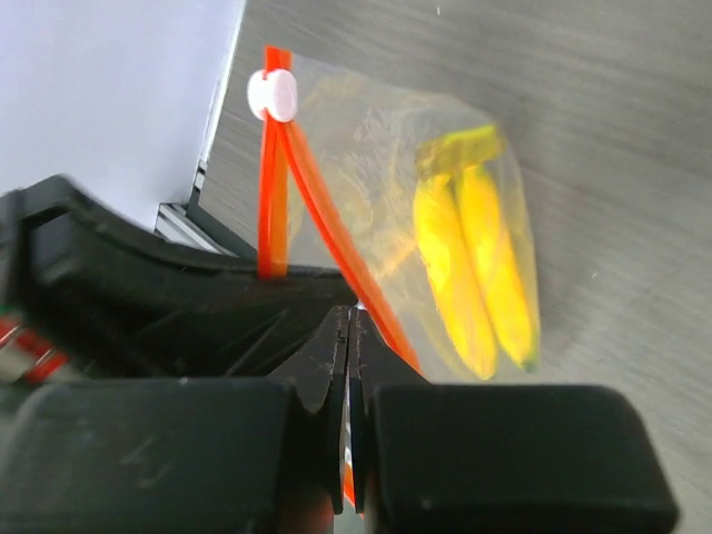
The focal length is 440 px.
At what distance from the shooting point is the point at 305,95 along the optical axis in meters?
0.481

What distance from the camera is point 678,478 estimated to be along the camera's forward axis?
0.337 meters

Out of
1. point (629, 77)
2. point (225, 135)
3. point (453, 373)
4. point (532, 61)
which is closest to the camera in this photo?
point (629, 77)

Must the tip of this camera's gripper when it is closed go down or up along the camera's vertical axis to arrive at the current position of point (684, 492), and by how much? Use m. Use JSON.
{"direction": "down", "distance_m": 0.157}

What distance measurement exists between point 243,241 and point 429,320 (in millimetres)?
275

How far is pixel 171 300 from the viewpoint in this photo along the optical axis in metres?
0.138

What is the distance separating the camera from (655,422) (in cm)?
33.9

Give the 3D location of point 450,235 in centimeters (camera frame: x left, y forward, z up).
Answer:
(-7.8, 36.7, 2.6)

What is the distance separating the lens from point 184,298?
0.141 meters

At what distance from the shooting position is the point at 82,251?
123 mm

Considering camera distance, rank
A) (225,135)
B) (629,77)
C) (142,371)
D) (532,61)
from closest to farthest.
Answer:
(142,371)
(629,77)
(532,61)
(225,135)

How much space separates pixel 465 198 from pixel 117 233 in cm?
28.4

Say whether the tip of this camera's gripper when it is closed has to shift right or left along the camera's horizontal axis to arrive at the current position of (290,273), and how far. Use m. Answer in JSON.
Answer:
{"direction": "left", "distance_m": 0.025}

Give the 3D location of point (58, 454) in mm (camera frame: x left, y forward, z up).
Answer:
(21, 31, -13)

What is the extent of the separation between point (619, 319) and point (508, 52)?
0.234 metres

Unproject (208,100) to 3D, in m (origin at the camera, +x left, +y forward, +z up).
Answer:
(0.210, 0.611, 0.234)

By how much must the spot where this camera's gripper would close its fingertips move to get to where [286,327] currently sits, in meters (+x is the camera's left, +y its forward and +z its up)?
(0.026, 0.028, -0.007)

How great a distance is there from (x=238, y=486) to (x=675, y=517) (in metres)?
0.030

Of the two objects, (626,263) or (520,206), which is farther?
(520,206)

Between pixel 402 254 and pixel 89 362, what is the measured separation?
34.6 centimetres

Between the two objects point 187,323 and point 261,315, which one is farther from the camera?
point 261,315

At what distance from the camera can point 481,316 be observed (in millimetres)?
367

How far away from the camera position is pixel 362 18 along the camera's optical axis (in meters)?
0.426

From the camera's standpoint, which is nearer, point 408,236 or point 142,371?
point 142,371

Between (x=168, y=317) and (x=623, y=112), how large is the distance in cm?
34.1

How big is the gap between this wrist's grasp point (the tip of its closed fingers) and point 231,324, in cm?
4.4

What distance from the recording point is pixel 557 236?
1.176 ft
